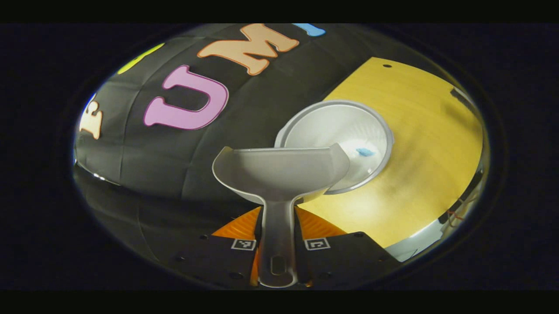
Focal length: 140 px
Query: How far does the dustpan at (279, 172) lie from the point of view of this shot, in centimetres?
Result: 19.8 cm.
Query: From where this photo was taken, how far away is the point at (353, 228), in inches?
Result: 13.9 in.
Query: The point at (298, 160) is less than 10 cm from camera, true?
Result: Nope.
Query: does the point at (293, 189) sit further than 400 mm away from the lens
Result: Nope.
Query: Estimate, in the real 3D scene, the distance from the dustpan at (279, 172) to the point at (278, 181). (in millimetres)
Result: 16 mm.
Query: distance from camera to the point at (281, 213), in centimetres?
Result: 12.4 cm.
